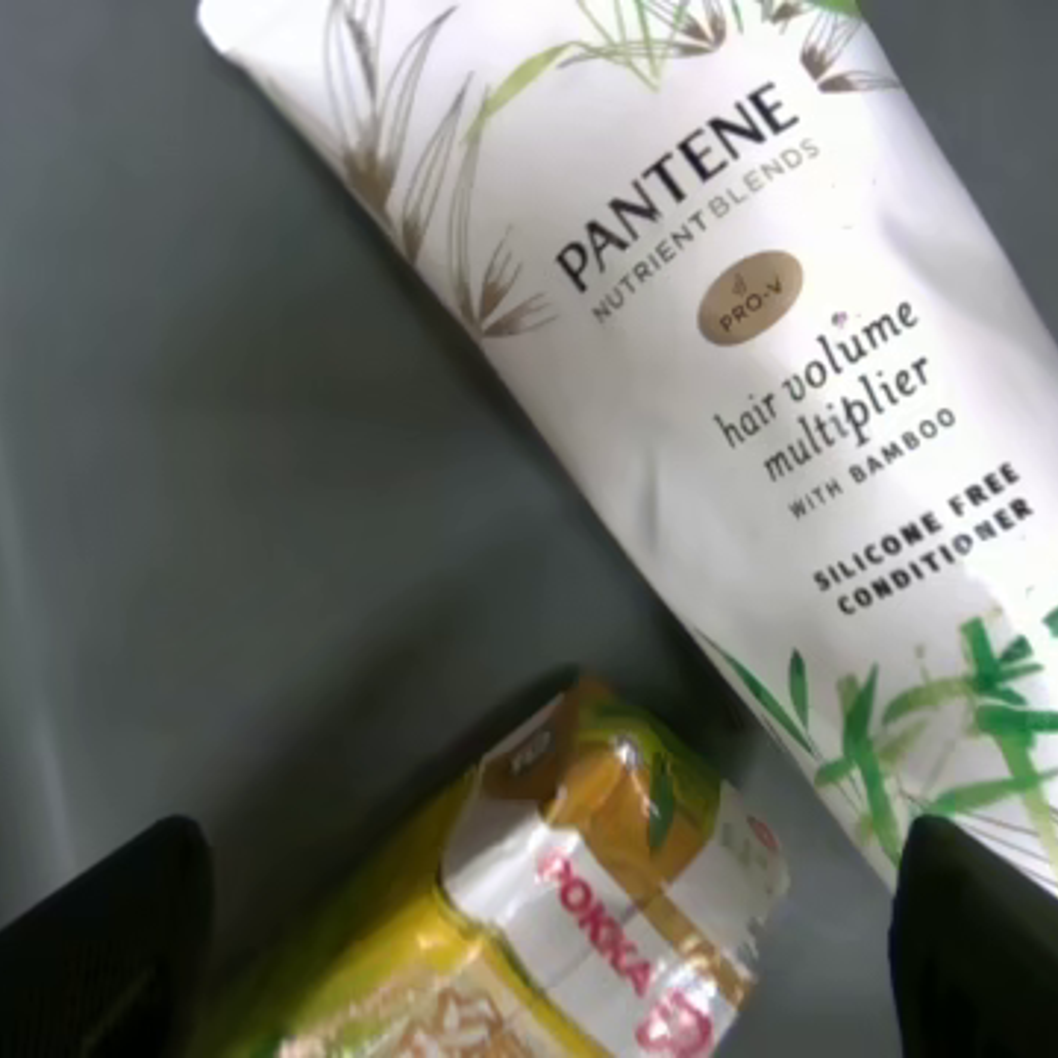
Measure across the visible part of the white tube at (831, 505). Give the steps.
Physical size ~ 5.6 cm
Endpoints: (687, 621), (1047, 333)
Size in pixels = sqrt((1047 - 687)**2 + (621 - 333)**2) = 461 px
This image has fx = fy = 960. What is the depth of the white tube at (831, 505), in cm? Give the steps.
Depth = focal length * physical size / size in pixels = 960 * 5.6 / 461 = 11.7 cm
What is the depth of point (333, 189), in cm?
14.5
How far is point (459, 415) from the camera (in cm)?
14.8
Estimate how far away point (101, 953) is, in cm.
7.3
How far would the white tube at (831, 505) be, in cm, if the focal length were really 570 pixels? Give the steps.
Depth = focal length * physical size / size in pixels = 570 * 5.6 / 461 = 6.9 cm
